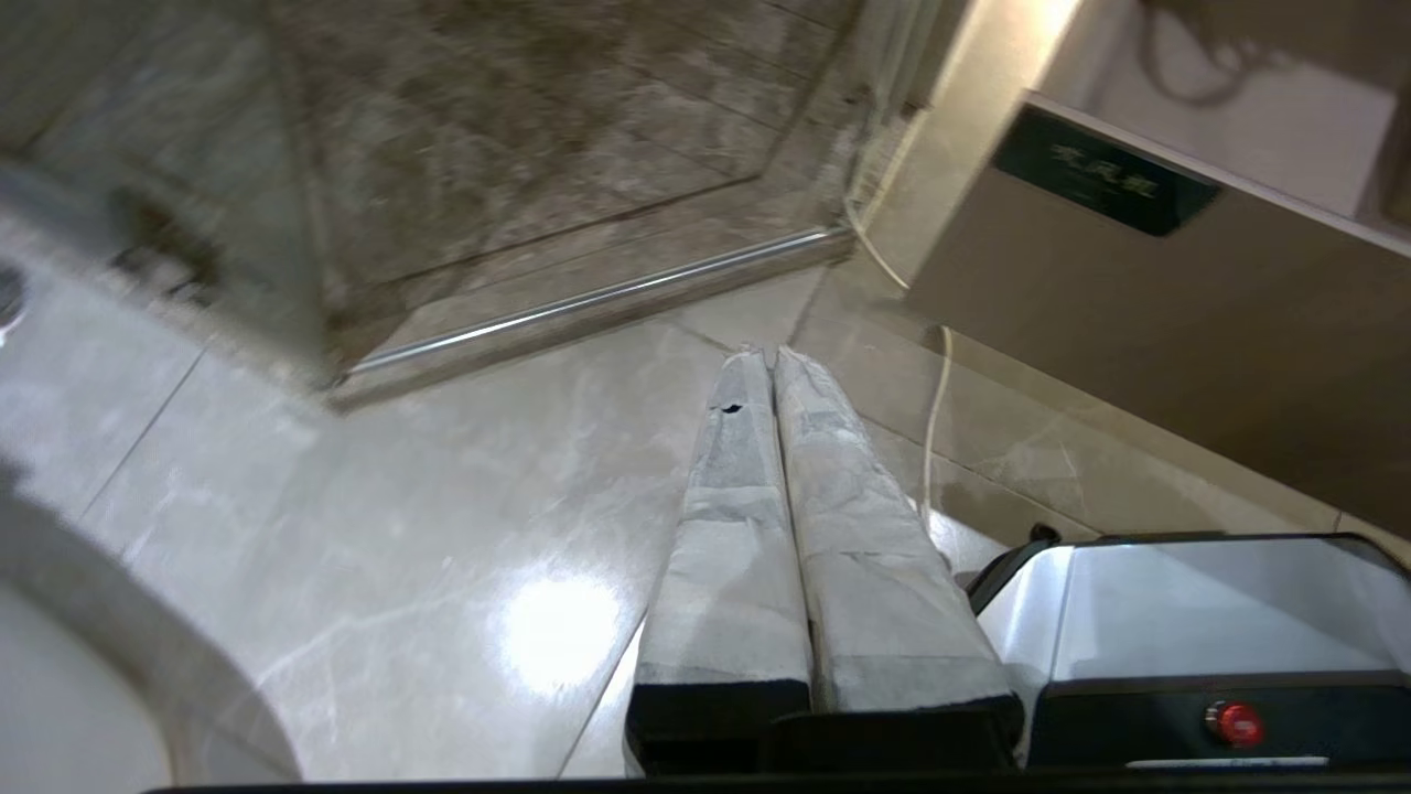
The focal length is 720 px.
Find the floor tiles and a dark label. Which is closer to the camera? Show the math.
Floor tiles: at (385, 495), depth ≈ 76.9 cm
Dark label: at (1102, 184), depth ≈ 35.5 cm
Depths: 35.5 < 76.9
Closer: dark label
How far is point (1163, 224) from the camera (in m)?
0.358
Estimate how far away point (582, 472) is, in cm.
76.9
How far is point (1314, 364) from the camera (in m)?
0.399
